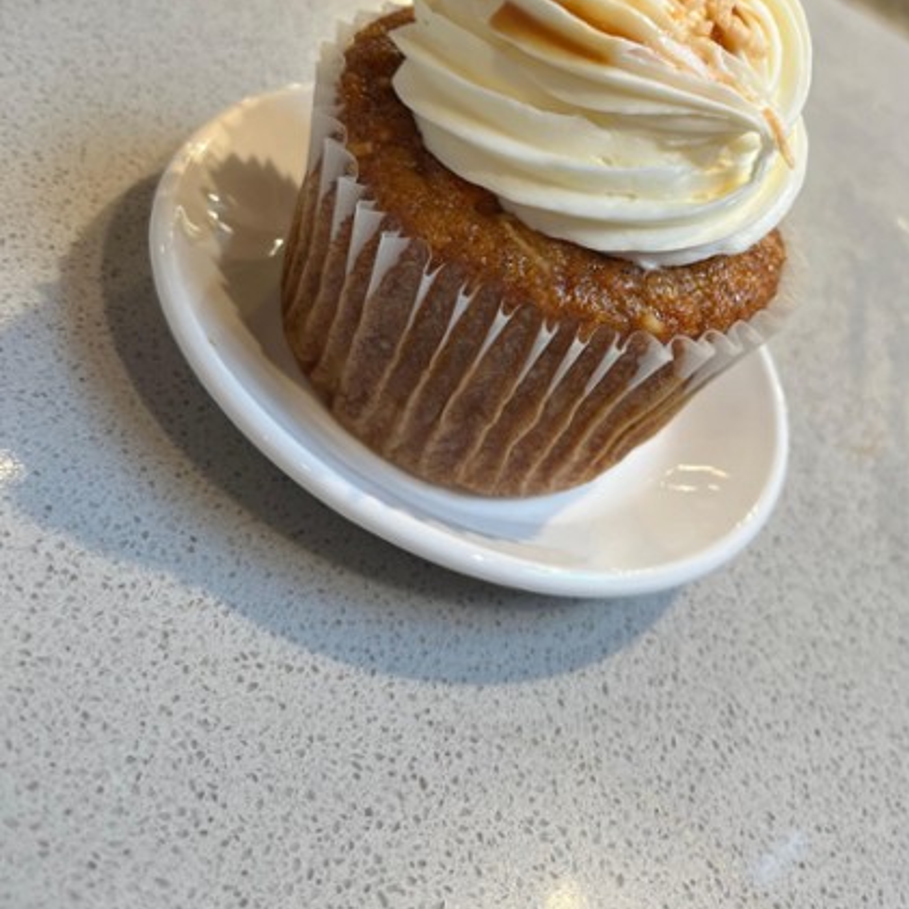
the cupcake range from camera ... 266 mm.
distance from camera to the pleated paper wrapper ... 276 mm.
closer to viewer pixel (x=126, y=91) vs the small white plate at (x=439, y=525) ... The small white plate at (x=439, y=525).
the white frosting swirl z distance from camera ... 265 mm.
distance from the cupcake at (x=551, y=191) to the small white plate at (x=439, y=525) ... 57 mm.
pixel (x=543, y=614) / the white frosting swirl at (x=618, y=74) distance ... 92 mm.
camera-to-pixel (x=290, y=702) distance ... 255 mm.
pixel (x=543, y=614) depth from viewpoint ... 287 mm.
